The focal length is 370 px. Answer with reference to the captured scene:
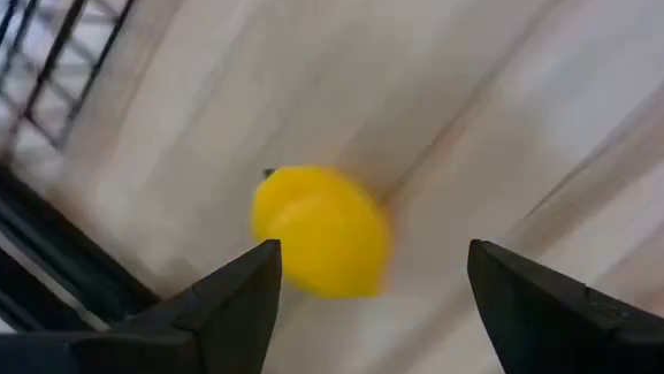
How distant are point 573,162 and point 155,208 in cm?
21.8

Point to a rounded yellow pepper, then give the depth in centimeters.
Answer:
(321, 229), 15.8 centimeters

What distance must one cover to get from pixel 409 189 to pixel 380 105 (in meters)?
0.043

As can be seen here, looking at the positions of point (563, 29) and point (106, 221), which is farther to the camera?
point (106, 221)

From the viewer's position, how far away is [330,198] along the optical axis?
15.8 cm

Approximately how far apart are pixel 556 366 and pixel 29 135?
28.1cm

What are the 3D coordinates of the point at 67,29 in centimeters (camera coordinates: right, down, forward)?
(-14.4, -8.6, 20.6)

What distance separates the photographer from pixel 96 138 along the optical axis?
0.711ft

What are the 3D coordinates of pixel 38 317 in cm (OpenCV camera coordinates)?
(-17.8, 7.9, 22.9)

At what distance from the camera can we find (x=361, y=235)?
0.160m

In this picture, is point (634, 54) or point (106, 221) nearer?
point (634, 54)

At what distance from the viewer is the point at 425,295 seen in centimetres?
19.1

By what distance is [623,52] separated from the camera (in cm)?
15.0

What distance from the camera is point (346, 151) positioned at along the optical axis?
185mm

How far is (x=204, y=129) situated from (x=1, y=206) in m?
0.135

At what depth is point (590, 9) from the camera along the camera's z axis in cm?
15.0

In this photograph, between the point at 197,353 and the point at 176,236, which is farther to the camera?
the point at 176,236

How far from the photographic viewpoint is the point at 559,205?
167 millimetres
